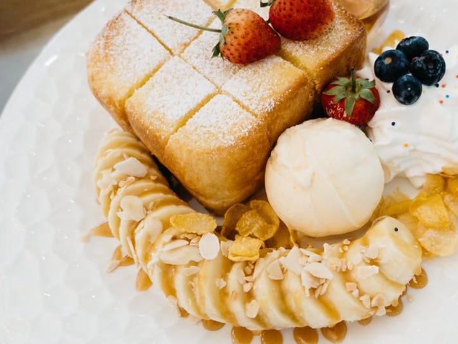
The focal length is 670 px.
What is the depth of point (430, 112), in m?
0.32
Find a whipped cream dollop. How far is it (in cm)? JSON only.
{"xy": [429, 123], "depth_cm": 31.8}
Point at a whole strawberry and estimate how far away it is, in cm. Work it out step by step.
Location: (241, 35)
Endpoints: (167, 16), (279, 46)
Apparent span = √((279 − 167)² + (46 − 16)²) = 116 px
Real span ≈ 5.2 cm
Depth = focal length × real span / apparent span = 670 × 5.2 / 116 = 30.0 cm
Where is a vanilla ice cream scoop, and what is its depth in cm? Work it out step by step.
Location: (324, 178)
Endpoints: (287, 130), (360, 226)
Apparent span = √((360 − 287)² + (226 − 130)²) = 121 px
Real span ≈ 5.4 cm
Depth = focal length × real span / apparent span = 670 × 5.4 / 121 = 29.9 cm
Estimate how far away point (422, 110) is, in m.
0.32
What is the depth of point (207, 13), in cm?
33.4
